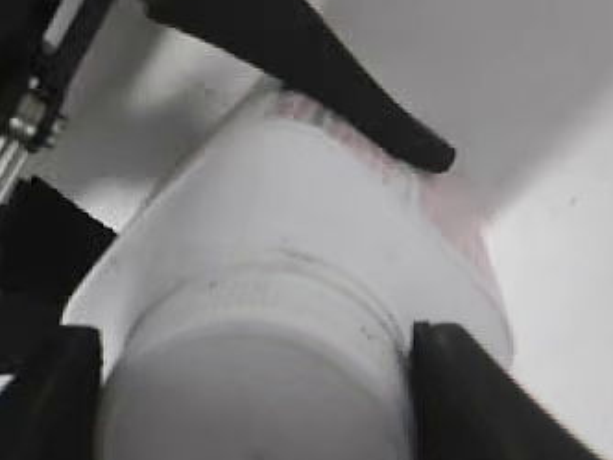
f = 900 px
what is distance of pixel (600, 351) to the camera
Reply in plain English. The camera is 222 millimetres from pixel (600, 351).
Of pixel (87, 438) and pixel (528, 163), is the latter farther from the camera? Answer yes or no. yes
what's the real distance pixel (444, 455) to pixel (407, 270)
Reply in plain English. 27 millimetres
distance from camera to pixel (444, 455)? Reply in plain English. Looks like 102 millimetres.
